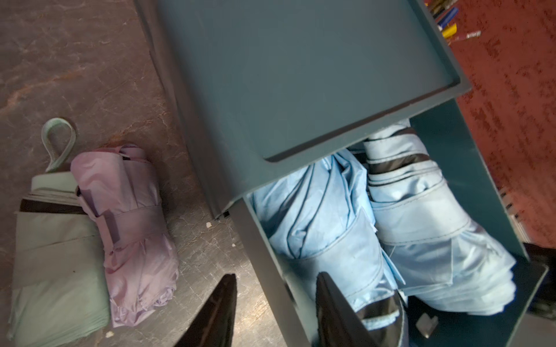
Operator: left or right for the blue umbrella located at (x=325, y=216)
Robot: right
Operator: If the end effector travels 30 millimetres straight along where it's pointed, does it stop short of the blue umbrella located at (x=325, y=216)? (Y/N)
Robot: N
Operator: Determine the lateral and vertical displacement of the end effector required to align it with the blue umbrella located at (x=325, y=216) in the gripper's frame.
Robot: right by 24 millimetres, then up by 27 millimetres
